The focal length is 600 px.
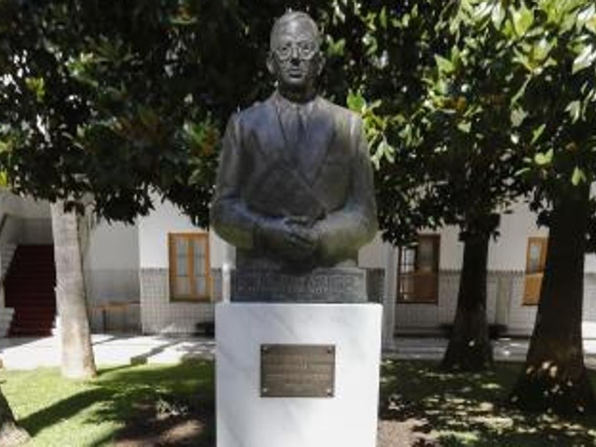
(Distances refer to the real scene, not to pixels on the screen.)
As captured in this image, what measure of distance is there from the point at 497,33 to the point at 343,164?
157cm

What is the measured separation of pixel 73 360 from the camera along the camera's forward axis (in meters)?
10.6

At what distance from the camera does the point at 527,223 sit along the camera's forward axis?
15.9 metres

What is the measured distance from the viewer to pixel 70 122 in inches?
224

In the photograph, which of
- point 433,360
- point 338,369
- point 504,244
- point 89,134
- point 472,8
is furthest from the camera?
point 504,244

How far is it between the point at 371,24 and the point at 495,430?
5327mm

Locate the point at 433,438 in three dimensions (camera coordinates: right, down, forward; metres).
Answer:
(1.65, 2.64, 7.32)

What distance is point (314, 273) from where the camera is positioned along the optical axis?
11.9 ft

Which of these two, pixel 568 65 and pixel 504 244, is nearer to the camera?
pixel 568 65

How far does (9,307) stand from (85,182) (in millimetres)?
12296

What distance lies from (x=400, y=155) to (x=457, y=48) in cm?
102

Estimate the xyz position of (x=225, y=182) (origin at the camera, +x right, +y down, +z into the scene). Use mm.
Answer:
(-453, -254, 3729)

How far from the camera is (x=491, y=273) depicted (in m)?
15.9

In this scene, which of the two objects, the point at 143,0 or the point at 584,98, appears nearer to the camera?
the point at 584,98

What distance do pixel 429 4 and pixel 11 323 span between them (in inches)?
574

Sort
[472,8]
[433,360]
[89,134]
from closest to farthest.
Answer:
[472,8], [89,134], [433,360]

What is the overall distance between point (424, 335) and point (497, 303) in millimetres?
2177

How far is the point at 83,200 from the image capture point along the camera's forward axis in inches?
325

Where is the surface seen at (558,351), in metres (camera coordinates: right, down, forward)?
(3.72, 1.82, 8.55)

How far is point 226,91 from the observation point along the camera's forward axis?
5444mm

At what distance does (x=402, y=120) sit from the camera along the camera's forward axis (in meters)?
5.04

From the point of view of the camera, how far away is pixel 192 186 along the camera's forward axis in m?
6.38
